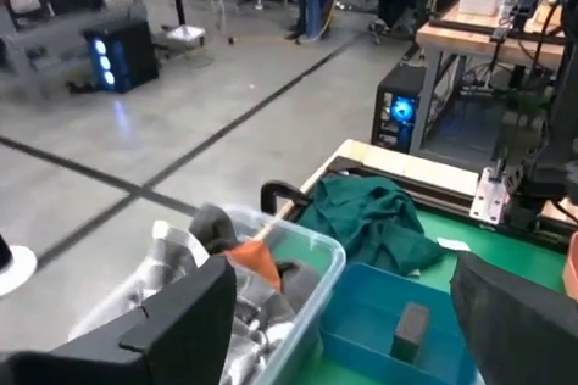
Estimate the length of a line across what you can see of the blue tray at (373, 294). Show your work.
Actual span: about 13.6 cm
Edge pixels: (383, 383), (423, 286)
Apparent span = sqrt((423 - 383)^2 + (383 - 286)^2) = 105 px
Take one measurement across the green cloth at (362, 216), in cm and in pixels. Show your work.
Actual span: about 25.7 cm
Edge pixels: (318, 181), (427, 266)
Apparent span = sqrt((427 - 318)^2 + (266 - 181)^2) = 138 px
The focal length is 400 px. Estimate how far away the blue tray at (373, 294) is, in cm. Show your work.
Depth = focal length * actual span / apparent span = 400 * 13.6 / 105 = 51.8 cm
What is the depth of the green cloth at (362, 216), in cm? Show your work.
Depth = focal length * actual span / apparent span = 400 * 25.7 / 138 = 74.5 cm
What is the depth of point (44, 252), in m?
1.853
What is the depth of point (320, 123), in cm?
297.7
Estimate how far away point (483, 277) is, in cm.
8.9
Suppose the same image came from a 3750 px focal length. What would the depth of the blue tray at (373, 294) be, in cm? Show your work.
Depth = focal length * actual span / apparent span = 3750 * 13.6 / 105 = 485.7 cm
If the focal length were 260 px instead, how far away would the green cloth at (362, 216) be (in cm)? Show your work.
Depth = focal length * actual span / apparent span = 260 * 25.7 / 138 = 48.4 cm
